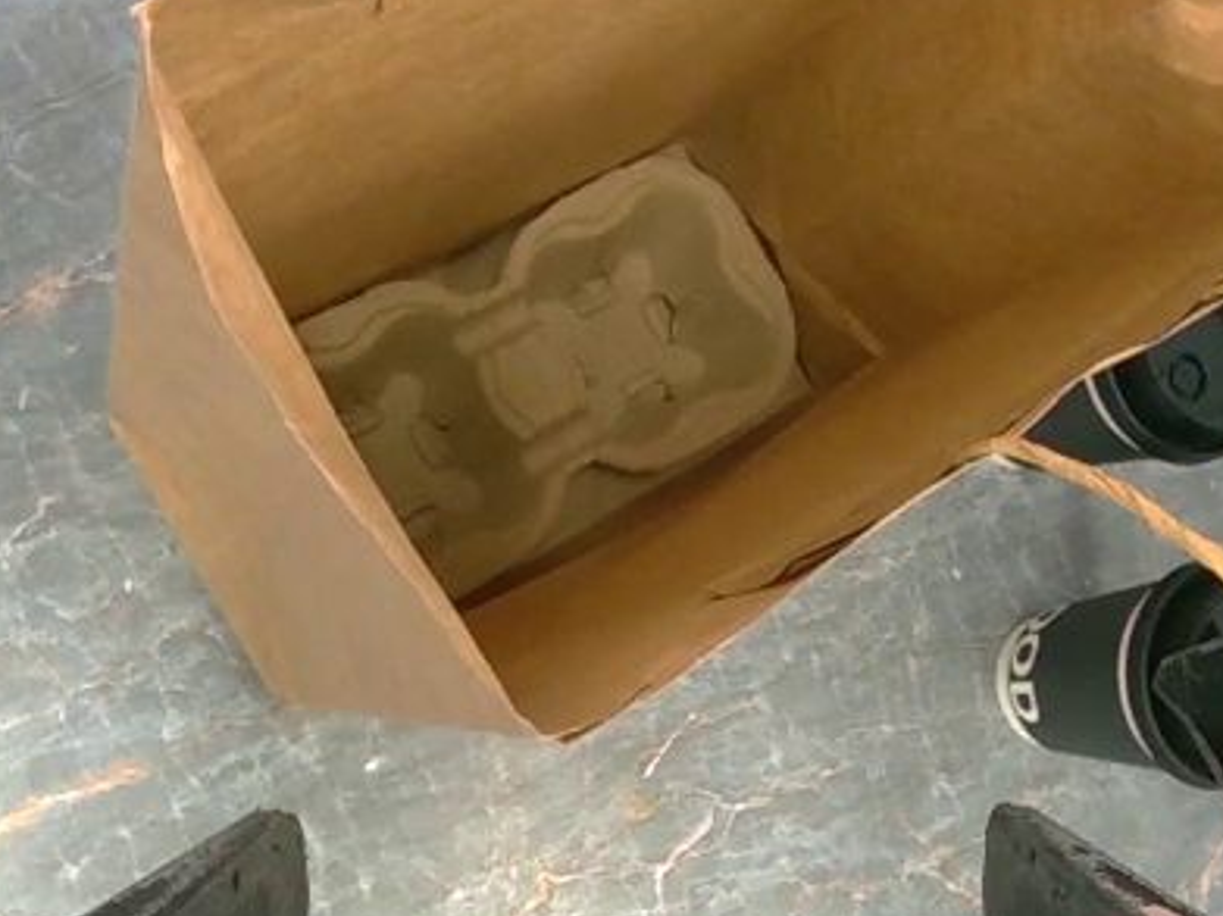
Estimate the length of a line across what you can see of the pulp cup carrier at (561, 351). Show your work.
Physical size ≈ 10.7 cm
Edges: (503, 233), (635, 499)
Size in the image = √((635 - 503)² + (499 - 233)²) = 297 px
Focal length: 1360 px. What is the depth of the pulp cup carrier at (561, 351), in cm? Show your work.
Distance = focal length · physical size / size in the image = 1360 · 10.7 / 297 = 49.0 cm
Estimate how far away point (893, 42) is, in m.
0.403
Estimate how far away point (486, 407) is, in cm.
48.7
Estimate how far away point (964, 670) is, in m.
0.602
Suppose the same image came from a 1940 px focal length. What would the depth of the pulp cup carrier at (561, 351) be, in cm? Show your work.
Distance = focal length · physical size / size in the image = 1940 · 10.7 / 297 = 69.9 cm
